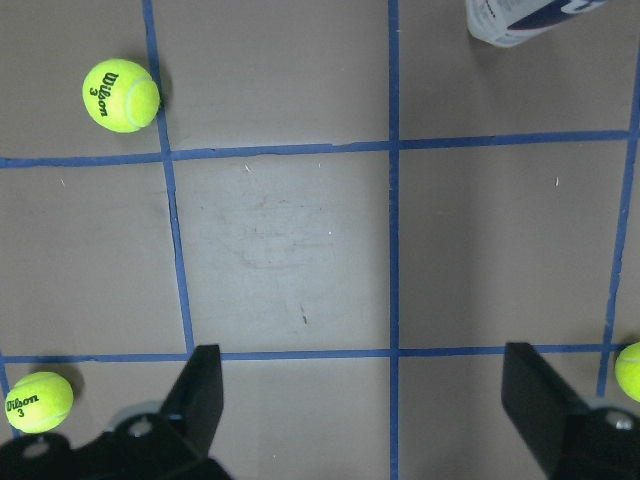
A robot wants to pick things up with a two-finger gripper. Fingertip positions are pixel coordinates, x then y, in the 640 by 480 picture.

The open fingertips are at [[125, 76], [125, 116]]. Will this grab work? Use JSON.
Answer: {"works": false, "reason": "too_narrow"}

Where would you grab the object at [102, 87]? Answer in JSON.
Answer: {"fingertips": [[123, 48], [126, 142]]}

